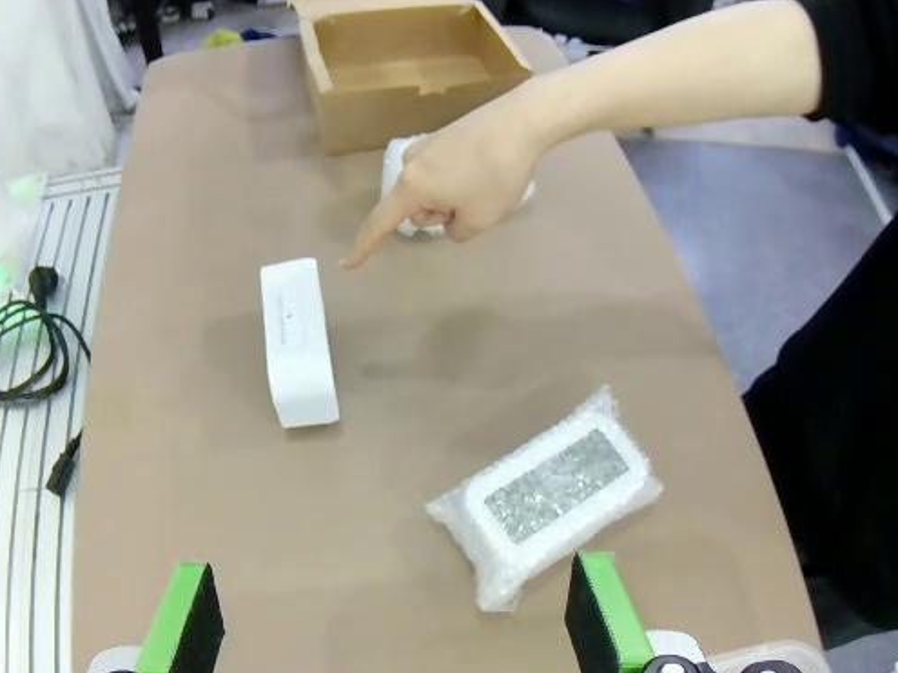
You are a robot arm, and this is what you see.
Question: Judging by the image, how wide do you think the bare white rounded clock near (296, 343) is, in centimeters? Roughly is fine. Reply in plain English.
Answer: From the image, the width of the bare white rounded clock near (296, 343) is estimated at 5 cm.

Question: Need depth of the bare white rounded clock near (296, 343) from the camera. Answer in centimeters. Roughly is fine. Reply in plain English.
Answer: From the lens, the bare white rounded clock near (296, 343) is about 50 cm away.

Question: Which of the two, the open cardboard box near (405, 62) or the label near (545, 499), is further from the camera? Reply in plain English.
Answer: Depth comparison of the open cardboard box near (405, 62) and the label near (545, 499): the farther is the open cardboard box.

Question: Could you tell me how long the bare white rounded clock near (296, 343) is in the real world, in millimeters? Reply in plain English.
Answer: A ruler laid along the bare white rounded clock near (296, 343) would read about 140 mm.

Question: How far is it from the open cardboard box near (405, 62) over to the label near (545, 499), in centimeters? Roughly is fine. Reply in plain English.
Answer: A straight line from the open cardboard box near (405, 62) to the label near (545, 499) would be 64 cm long.

